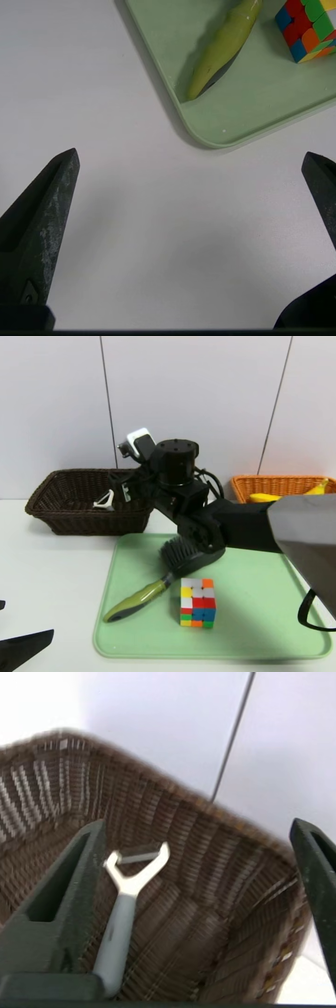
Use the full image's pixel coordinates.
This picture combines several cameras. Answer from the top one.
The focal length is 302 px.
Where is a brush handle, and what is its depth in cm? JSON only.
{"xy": [222, 44], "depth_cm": 25.8}
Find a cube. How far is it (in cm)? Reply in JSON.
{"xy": [328, 25], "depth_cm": 25.1}
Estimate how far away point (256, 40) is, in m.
0.298
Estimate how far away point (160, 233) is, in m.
0.250
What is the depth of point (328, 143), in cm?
29.4
